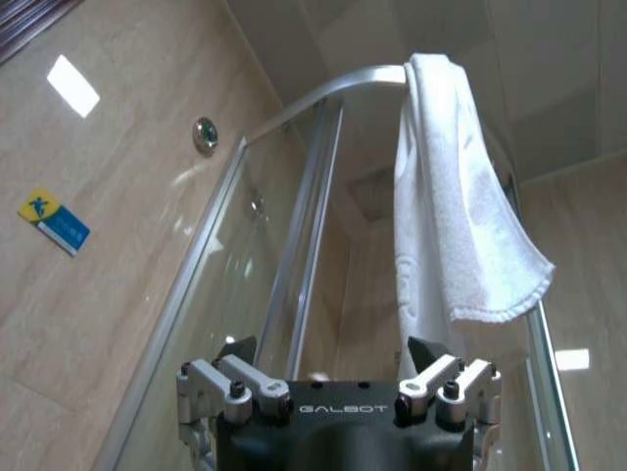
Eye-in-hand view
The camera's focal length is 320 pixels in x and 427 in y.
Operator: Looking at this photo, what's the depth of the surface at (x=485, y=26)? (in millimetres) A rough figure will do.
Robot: 1142 millimetres
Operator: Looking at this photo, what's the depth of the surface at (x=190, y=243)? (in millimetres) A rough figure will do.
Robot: 957 millimetres
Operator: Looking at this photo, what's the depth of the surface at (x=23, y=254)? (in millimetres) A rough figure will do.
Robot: 645 millimetres
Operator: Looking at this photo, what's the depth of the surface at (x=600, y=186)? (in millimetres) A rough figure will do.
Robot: 1292 millimetres
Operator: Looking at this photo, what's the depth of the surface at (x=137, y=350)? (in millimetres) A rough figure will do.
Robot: 776 millimetres
